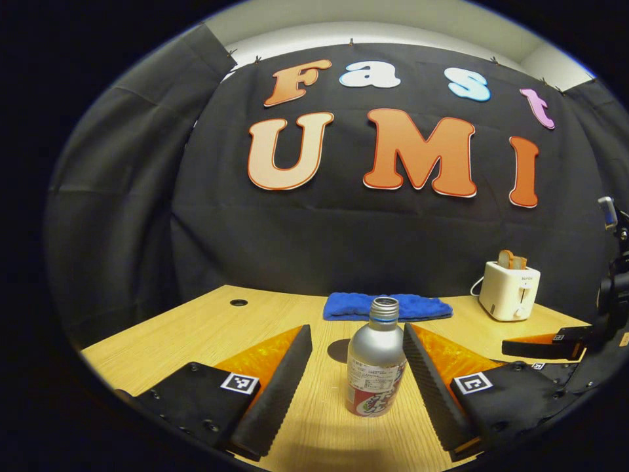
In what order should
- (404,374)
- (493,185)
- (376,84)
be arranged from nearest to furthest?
1. (404,374)
2. (493,185)
3. (376,84)

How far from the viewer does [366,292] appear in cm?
60.2

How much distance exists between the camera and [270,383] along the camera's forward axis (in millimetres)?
73

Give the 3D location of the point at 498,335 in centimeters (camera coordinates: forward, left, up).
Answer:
(27.0, -38.5, -25.3)

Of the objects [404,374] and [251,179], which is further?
[251,179]

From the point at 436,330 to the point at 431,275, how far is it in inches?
9.64

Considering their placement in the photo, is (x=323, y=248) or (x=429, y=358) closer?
(x=429, y=358)

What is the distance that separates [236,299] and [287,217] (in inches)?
12.51

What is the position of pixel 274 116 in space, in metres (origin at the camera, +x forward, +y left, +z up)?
(0.636, 0.165, 0.485)

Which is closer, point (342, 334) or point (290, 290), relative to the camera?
point (342, 334)

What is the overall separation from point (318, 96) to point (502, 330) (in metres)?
0.976

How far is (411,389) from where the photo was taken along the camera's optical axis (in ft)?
0.614

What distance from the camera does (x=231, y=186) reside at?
2.153 ft

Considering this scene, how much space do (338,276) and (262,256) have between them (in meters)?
0.248

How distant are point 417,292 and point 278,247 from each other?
46.4 cm

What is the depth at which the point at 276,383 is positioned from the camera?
75 millimetres

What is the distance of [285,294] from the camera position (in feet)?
2.113

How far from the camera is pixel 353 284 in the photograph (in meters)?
0.605

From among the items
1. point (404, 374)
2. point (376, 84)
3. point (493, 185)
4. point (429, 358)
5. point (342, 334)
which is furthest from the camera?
point (376, 84)

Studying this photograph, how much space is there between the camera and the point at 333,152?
0.571m

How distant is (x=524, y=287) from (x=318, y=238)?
581mm

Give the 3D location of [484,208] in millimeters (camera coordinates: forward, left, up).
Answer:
(479, -511, 103)

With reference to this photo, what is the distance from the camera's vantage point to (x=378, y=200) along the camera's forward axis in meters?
0.549
